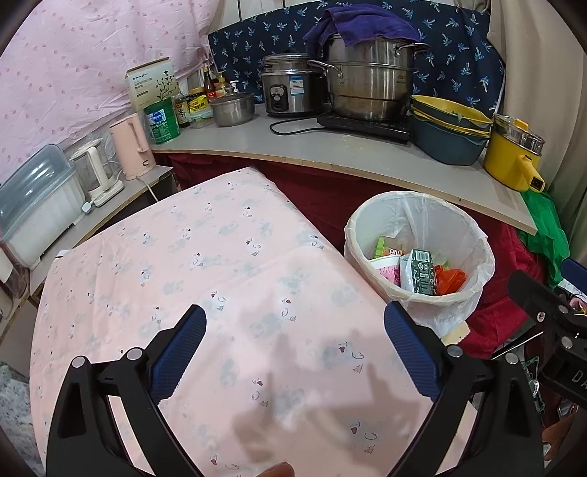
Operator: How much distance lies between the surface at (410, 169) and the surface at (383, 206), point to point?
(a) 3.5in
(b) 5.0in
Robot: (b) 5.0in
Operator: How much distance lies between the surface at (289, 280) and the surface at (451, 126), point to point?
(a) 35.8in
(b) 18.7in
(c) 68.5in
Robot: (b) 18.7in
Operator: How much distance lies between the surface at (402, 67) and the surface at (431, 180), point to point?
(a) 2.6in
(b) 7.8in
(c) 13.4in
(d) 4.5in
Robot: (c) 13.4in
